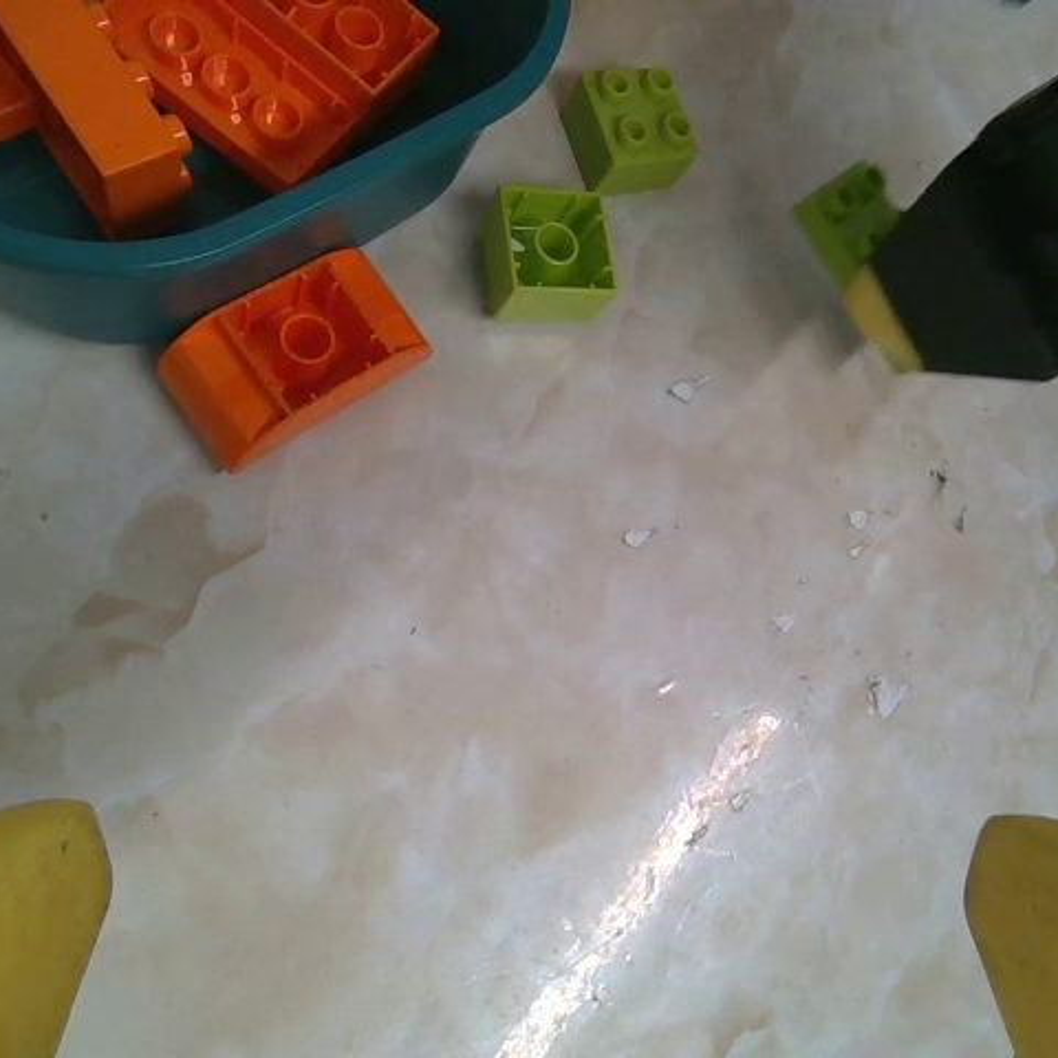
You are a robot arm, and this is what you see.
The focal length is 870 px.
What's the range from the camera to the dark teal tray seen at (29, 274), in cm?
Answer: 16.2cm
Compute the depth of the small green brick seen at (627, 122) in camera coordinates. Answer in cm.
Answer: 25.9cm
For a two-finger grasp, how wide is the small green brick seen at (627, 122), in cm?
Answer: 3.6cm
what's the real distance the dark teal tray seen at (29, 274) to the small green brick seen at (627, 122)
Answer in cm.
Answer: 17.4cm
